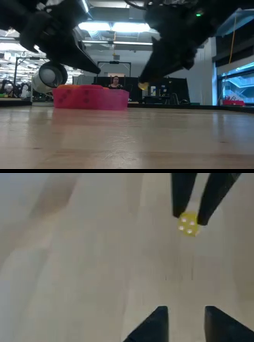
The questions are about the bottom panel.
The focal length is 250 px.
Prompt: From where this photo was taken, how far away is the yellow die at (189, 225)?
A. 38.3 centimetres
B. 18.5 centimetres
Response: B.

